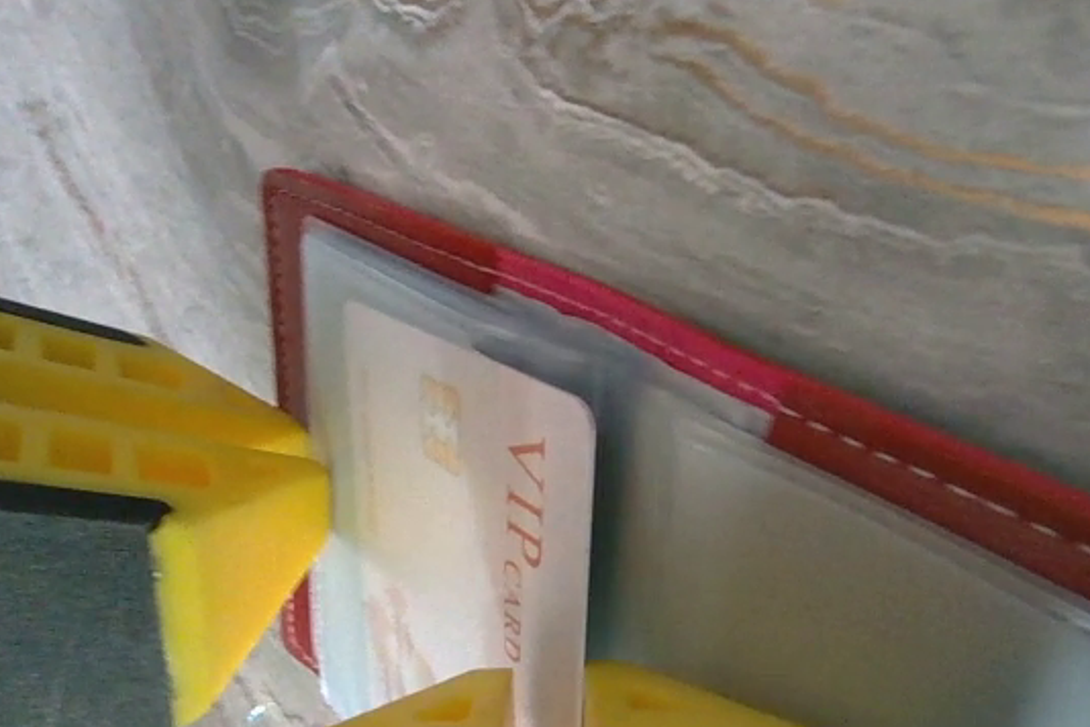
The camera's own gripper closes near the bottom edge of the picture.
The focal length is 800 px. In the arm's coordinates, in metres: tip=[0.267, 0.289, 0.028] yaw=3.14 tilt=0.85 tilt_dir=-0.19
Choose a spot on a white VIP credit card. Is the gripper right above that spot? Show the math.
White VIP credit card: pixel (476, 501)
Spot straight below the gripper: (562, 692)
Offset right in the image ≈ -0.017 m
Offset up in the image ≈ 0.019 m
Image right, in the arm's axes = (cos(yaw), sin(yaw)) = (cos(3.14), sin(3.14)) = (-1.000, 0.002)
Image up, in the arm's axes = (-sin(yaw), cos(yaw)) = (-0.002, -1.000)
Move = offset right * image right + offset up * image up = -0.017 * (-1.000, 0.002) + 0.019 * (-0.002, -1.000) = (0.017, -0.019) m
Target = tip + move = (0.267, 0.289) + (0.017, -0.019) = (0.284, 0.270) m
Distance to move = sqrt(0.017^2 + (-0.019)^2) = 0.025 m
Lined up (within 0.02 m)? 0.025 >= 0.02, so no
